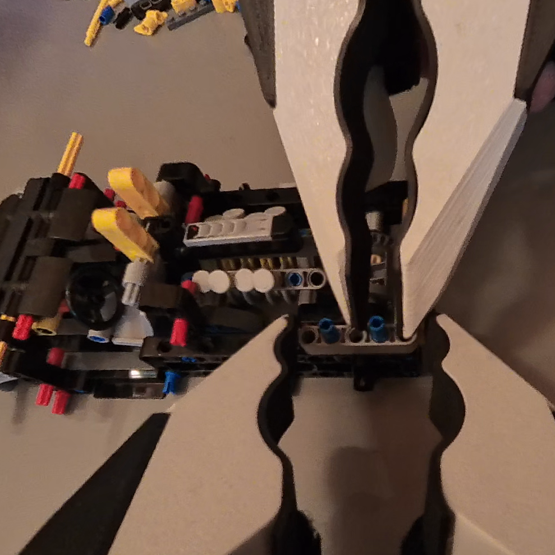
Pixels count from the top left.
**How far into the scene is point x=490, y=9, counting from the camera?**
That's 103 mm.

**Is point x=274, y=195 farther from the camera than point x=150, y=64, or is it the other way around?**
I'd go with point x=150, y=64.

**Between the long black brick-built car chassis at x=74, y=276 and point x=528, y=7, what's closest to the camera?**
The nearer one is point x=528, y=7.

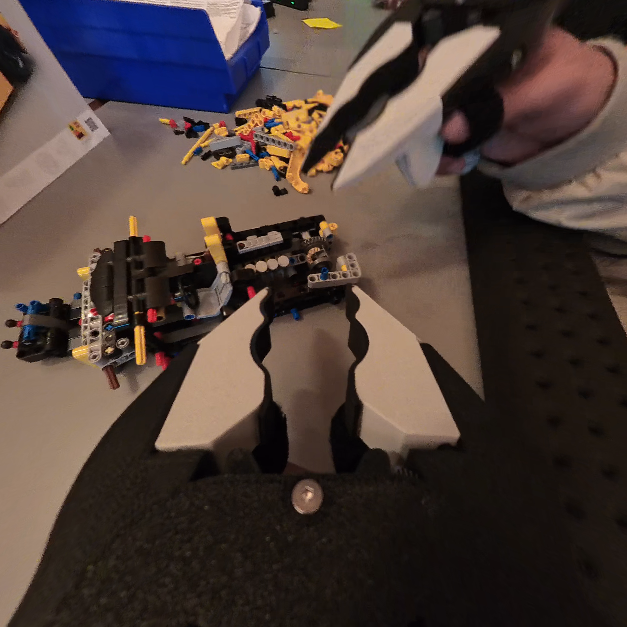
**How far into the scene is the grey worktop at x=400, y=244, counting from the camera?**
That's 253 mm.

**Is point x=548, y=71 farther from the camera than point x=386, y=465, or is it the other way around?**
I'd go with point x=548, y=71.

